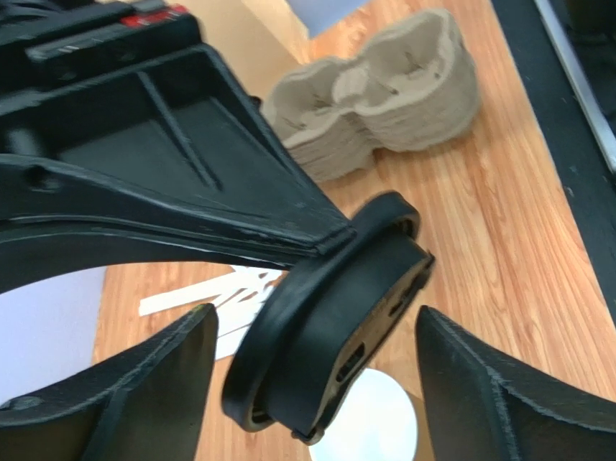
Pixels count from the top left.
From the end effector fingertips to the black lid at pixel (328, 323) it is 3.5 centimeters.
